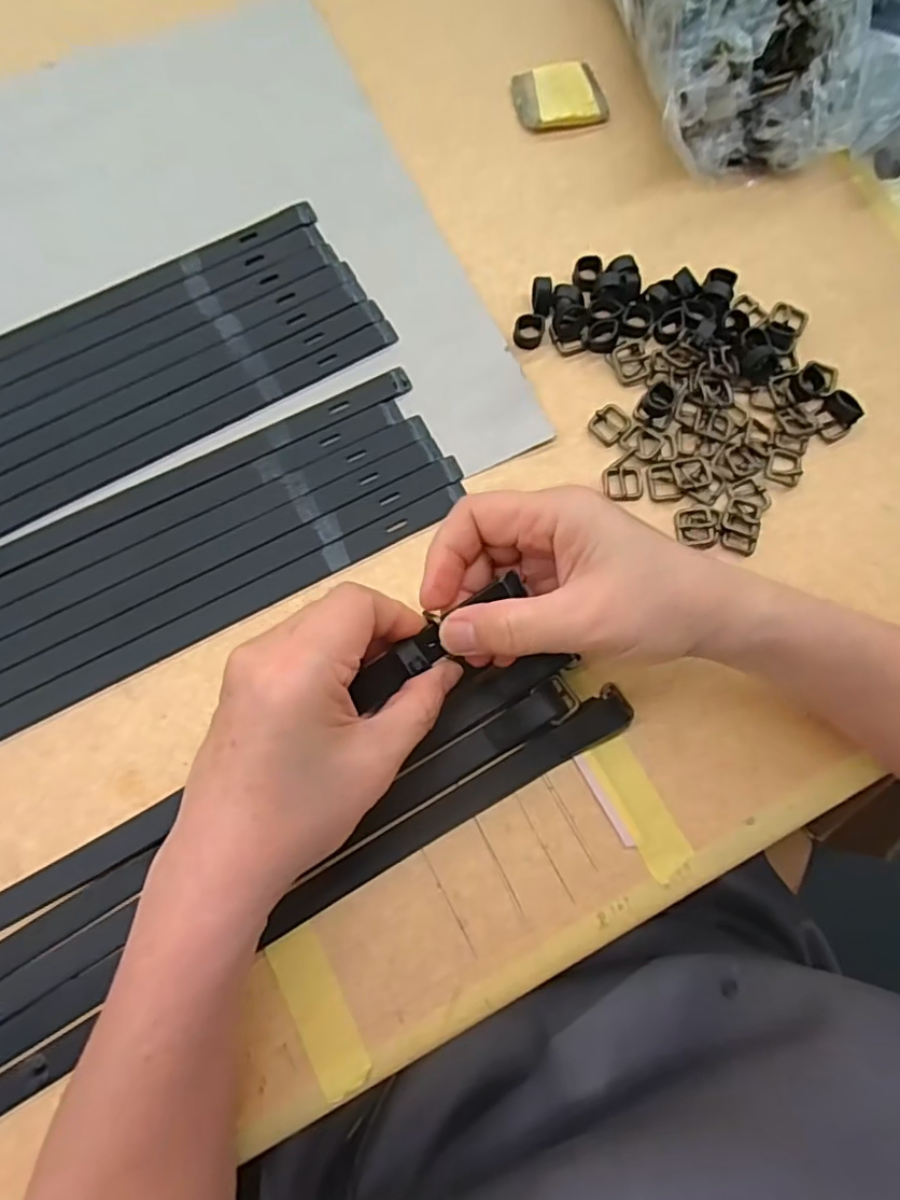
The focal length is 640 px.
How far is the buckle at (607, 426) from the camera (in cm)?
37.2
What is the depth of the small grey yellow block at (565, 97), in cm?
42.1
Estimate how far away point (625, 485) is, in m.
0.361
